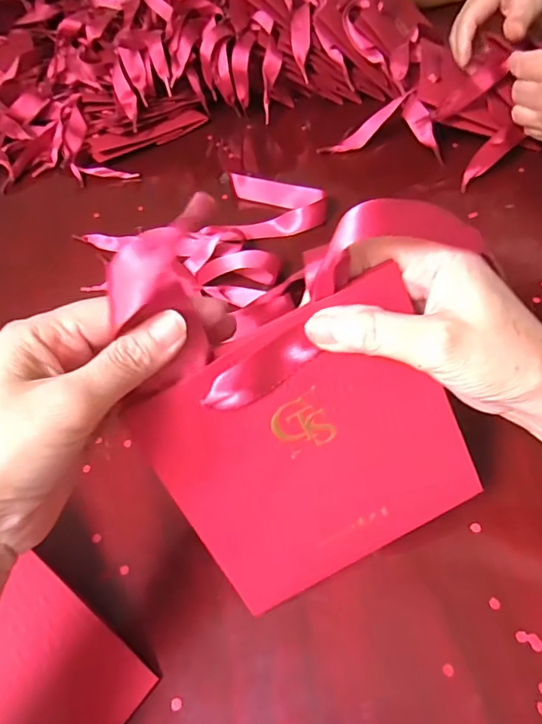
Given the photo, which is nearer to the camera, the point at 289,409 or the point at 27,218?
the point at 289,409

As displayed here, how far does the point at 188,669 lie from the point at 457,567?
0.154m

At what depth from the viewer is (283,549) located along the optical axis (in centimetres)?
26.1

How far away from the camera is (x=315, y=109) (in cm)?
61.1

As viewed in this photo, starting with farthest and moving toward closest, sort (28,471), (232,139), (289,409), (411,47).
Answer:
(232,139) > (411,47) > (289,409) > (28,471)

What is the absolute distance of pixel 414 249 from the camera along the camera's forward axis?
21.6 centimetres

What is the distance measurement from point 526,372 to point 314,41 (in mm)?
504

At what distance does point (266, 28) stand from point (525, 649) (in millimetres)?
617

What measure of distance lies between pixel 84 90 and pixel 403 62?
360 mm

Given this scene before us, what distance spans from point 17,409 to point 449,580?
234 millimetres

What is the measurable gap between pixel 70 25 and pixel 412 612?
2.229 ft

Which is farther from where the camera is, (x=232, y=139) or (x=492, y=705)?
(x=232, y=139)

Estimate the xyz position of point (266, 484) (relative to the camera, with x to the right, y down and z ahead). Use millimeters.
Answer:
(-2, 61, 249)

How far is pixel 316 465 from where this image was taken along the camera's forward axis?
25.0cm

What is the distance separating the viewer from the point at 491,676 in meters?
0.246

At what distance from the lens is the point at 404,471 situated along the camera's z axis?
0.857 ft

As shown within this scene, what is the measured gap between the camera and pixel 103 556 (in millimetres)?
301

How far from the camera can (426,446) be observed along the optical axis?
259 millimetres

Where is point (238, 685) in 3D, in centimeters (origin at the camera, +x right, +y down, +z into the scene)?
(-1.7, 16.3, 25.3)

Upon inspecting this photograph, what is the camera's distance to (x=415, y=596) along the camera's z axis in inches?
10.58

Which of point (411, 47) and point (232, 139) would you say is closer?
point (411, 47)

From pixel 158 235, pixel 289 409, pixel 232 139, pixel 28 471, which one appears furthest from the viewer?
pixel 232 139

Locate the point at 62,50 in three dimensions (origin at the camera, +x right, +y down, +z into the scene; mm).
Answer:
(-251, -374, 603)
